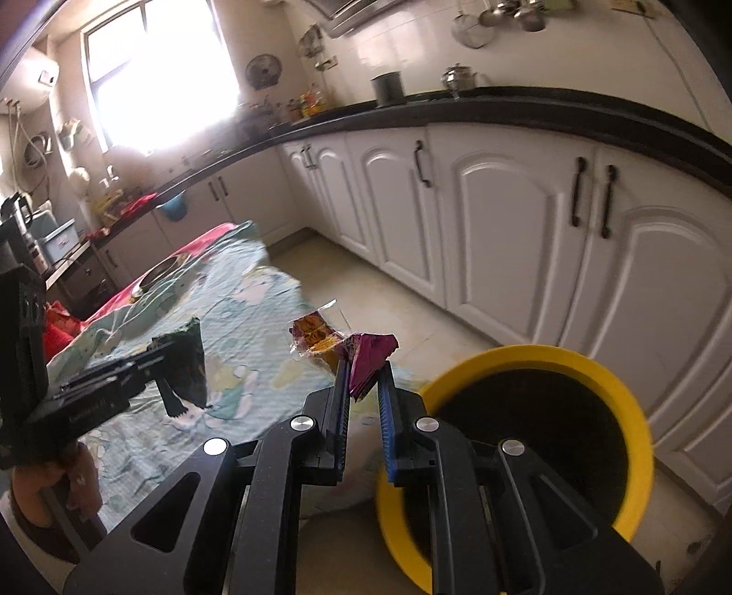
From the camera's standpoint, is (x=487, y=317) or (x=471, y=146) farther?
(x=487, y=317)

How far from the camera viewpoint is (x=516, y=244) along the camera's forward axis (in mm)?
537

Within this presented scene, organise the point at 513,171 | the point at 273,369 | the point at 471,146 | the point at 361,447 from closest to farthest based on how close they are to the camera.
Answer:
the point at 361,447 → the point at 273,369 → the point at 513,171 → the point at 471,146

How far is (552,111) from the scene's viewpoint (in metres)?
0.289

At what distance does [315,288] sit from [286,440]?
135.9 centimetres

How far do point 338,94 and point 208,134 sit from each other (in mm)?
993

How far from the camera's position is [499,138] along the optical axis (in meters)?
0.425

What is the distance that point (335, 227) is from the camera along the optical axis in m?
1.411

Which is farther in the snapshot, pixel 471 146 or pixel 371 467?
pixel 471 146

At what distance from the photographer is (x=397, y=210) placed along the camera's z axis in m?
0.868

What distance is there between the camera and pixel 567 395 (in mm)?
244

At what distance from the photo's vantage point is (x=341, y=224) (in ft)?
4.316

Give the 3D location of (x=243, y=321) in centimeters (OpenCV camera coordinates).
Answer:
(-16.0, 2.8, 35.0)

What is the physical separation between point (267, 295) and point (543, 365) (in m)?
0.360

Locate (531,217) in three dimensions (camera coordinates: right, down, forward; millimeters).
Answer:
(331, -163, 465)

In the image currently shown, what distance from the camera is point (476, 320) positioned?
0.814 m

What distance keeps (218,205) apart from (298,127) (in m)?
0.648

